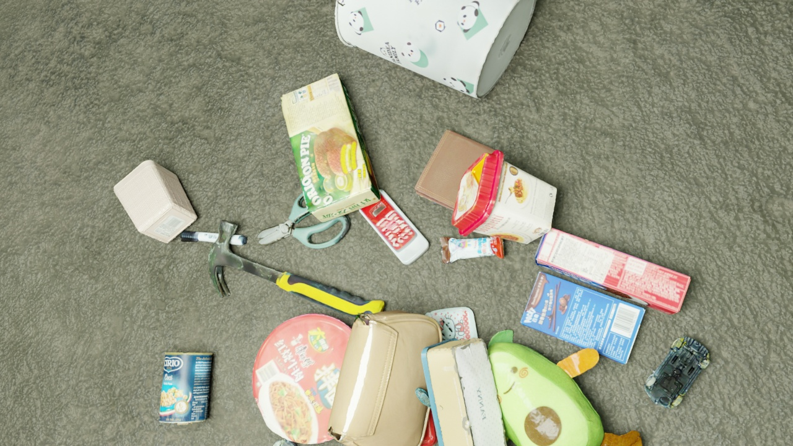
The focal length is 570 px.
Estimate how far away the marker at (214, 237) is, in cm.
102.1
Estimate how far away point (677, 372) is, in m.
0.777
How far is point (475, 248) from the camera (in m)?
0.889
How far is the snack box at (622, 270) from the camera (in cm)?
83.3
